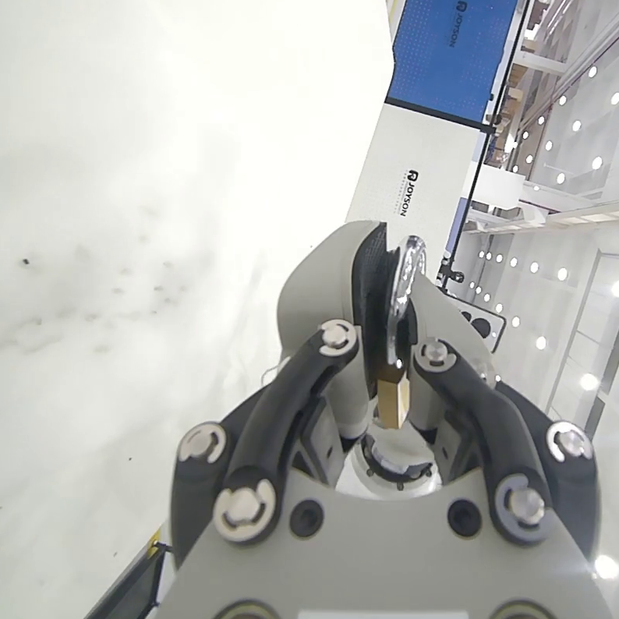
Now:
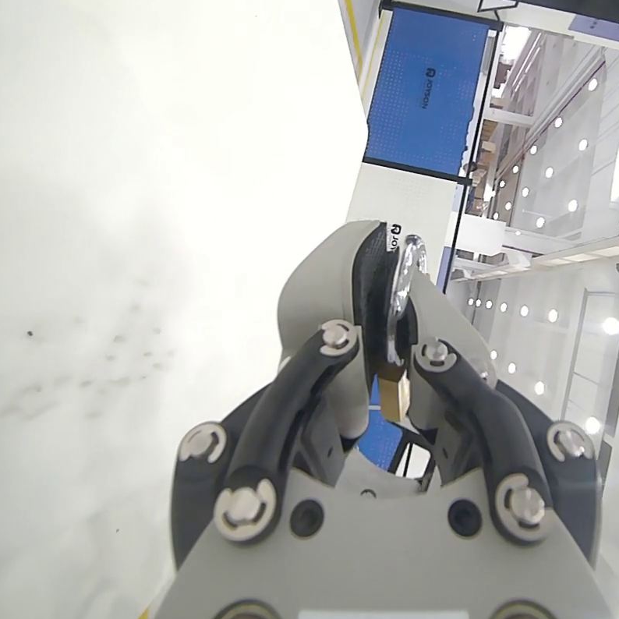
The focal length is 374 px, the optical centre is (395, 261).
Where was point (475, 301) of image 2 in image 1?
[485, 254]
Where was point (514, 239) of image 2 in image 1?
[532, 194]
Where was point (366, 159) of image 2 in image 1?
[388, 99]
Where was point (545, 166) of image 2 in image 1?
[573, 119]
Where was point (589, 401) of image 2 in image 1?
[588, 359]
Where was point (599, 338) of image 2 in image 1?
[606, 300]
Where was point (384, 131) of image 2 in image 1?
[407, 69]
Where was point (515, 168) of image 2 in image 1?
[541, 119]
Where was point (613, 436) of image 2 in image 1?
[607, 394]
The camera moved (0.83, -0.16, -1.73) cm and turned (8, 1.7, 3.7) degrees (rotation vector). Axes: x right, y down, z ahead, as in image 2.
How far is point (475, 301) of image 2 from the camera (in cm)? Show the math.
Same point in image 1: (485, 254)
Lens distortion: small
Without the rotation = (485, 254) rotated by (-8, -1.7, -3.7) degrees = (475, 301)
Disparity in x = 475 - 475 = 0 px, too small to triangulate
Estimated depth ≈ 726.9 cm
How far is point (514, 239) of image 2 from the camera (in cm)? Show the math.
Same point in image 1: (532, 194)
Lens distortion: small
Without the rotation = (532, 194) rotated by (-8, -1.7, -3.7) degrees = (515, 239)
Disparity in x = 515 - 514 = 1 px, too small to triangulate
Estimated depth ≈ 592.0 cm
